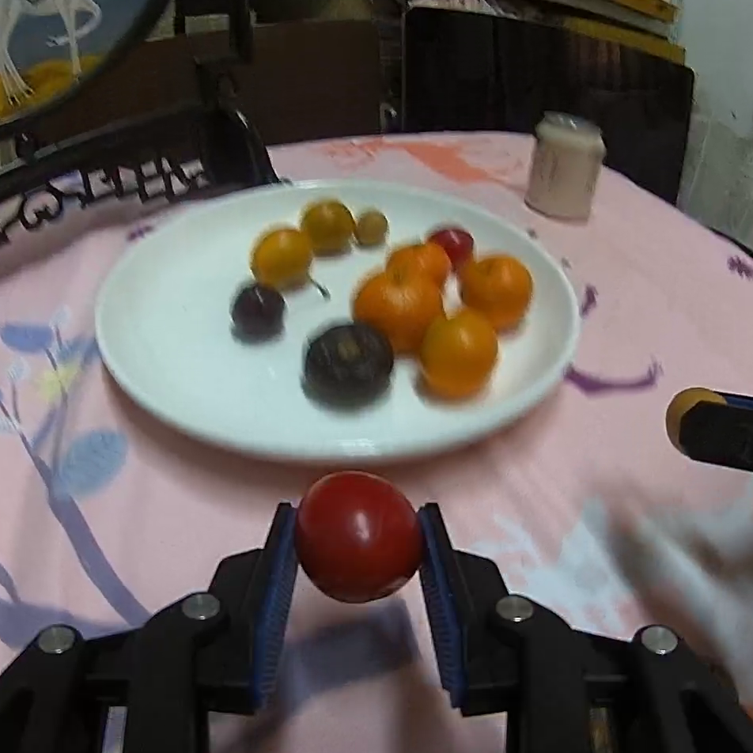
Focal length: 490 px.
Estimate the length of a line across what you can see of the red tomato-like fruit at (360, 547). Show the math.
Actual span ≈ 3.1 cm
Opposite edges: (339, 472), (375, 600)
Span in pixels = sqrt((375 - 339)^2 + (600 - 472)^2) = 133 px
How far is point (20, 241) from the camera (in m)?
0.349
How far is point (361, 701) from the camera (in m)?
0.130
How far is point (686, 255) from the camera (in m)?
0.351
